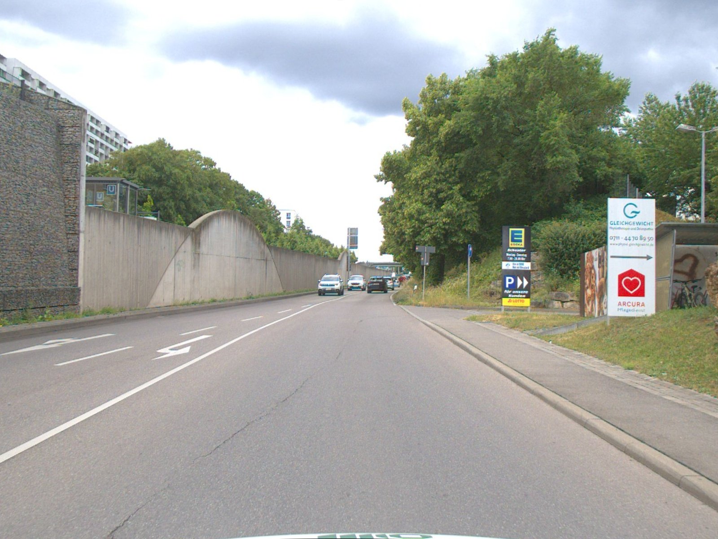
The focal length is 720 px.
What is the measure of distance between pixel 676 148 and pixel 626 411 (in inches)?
1755

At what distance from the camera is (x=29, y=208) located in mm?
19526

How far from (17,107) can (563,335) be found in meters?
15.2

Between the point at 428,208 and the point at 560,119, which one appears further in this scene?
the point at 428,208

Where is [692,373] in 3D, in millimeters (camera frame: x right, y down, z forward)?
(4669, 1392, 10302)

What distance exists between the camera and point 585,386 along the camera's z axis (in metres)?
9.49

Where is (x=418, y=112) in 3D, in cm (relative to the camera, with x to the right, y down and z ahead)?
(371, -928, 4499)

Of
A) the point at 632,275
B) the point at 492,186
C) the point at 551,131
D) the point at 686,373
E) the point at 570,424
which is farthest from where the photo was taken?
the point at 492,186

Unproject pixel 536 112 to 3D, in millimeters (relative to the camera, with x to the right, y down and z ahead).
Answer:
(9465, -7986, 39010)

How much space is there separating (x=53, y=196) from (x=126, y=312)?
5.05 m

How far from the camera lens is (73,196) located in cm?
2156

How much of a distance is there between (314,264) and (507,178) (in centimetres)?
3301

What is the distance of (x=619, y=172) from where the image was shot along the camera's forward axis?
41.5 meters

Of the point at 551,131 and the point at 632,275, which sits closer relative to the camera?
the point at 632,275

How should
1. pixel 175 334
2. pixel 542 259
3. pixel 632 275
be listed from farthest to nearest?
pixel 542 259, pixel 175 334, pixel 632 275

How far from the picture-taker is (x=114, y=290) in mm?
24099

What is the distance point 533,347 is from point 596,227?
21.2 m

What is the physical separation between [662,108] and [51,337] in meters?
54.3

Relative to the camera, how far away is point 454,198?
42136 millimetres

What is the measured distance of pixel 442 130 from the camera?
43.3 m

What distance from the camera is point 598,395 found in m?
8.76

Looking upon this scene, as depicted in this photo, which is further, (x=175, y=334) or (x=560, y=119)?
(x=560, y=119)

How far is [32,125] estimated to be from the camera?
66.0ft
